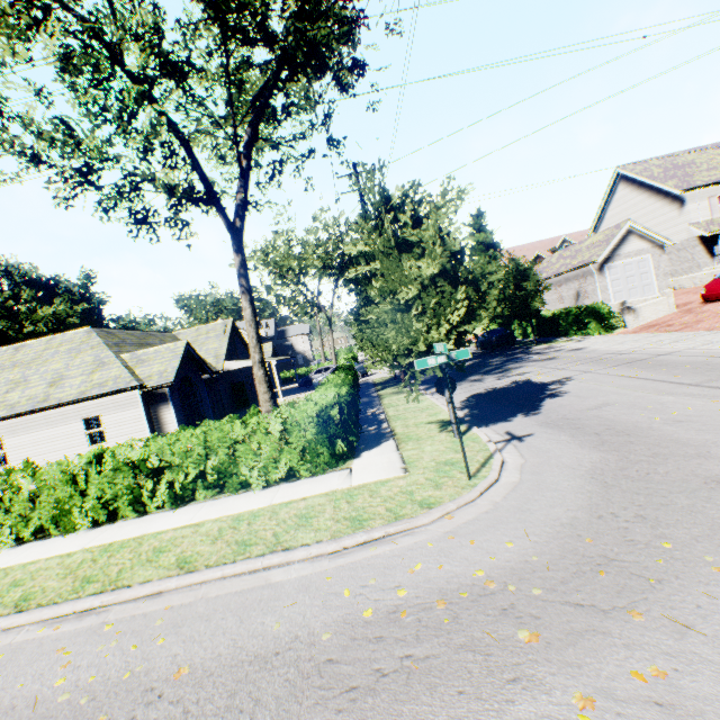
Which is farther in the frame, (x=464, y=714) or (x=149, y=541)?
(x=149, y=541)

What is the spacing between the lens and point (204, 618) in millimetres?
4508

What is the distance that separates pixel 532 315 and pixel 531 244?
136 feet

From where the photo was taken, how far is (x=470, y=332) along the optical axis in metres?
7.77

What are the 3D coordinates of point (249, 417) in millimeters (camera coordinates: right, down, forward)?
(-2871, 1501, 9328)

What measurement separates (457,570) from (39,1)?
19.4m

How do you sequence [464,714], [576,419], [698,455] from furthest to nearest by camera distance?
[576,419] > [698,455] > [464,714]

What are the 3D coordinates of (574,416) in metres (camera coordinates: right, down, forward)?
(5.18, 1.37, 8.70)

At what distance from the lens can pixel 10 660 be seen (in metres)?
4.56

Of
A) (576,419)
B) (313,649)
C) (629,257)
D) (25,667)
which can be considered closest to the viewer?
(313,649)

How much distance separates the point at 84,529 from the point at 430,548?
27.9ft

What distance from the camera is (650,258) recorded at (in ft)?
86.9

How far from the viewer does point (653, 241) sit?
86.8ft

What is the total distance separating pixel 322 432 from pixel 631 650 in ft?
21.7

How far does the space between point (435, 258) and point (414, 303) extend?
106cm

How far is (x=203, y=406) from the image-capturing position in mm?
21594

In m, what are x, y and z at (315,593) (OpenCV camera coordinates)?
(-0.55, 2.91, 4.48)

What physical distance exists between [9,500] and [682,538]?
41.6ft

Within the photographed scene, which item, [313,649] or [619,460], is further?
[619,460]

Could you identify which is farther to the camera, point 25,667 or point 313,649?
point 25,667

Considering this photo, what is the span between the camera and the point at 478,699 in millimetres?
2771

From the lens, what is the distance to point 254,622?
421 cm

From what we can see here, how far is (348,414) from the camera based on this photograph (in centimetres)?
976
